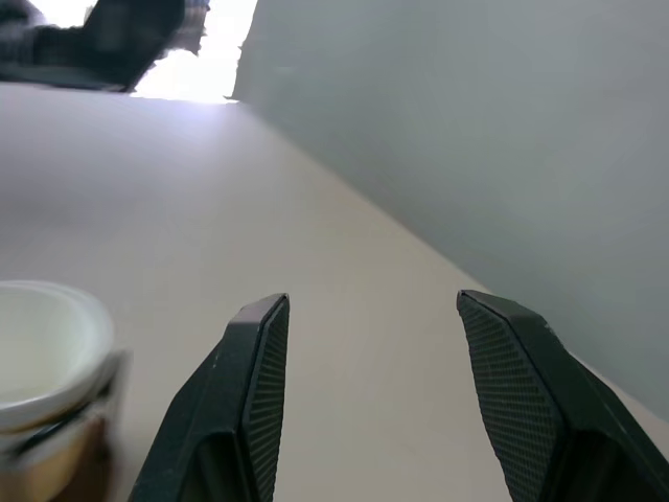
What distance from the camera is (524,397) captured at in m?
0.069

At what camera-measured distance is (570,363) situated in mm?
68

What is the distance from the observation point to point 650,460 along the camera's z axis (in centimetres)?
5.8

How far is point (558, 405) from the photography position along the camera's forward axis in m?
0.062

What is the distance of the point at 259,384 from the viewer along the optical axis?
6.9cm

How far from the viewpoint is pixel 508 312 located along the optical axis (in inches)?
3.19

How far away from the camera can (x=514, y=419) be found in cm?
7.2

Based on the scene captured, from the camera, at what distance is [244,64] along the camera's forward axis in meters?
1.077

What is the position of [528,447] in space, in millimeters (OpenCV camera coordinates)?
(33, 33, 68)

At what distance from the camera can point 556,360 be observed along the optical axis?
0.069 m
